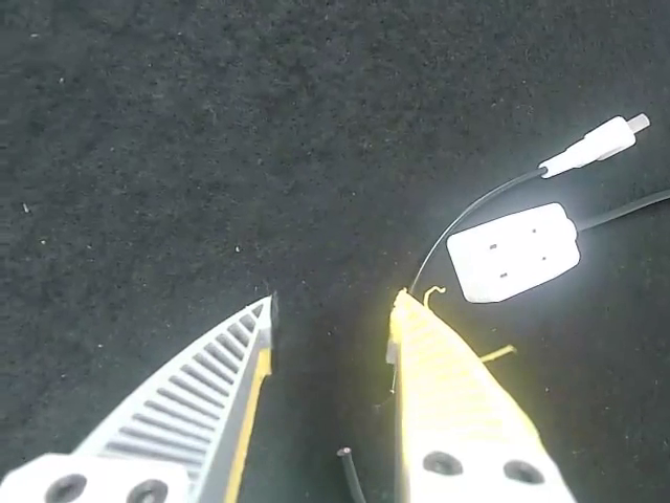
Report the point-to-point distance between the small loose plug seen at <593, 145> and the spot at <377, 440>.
Roughly 15.3 cm in a straight line.
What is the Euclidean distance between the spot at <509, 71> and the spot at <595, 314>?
Close to 11.6 cm.
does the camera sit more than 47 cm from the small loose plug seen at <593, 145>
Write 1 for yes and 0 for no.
0
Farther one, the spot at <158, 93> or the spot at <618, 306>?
The spot at <618, 306>, I'd say.
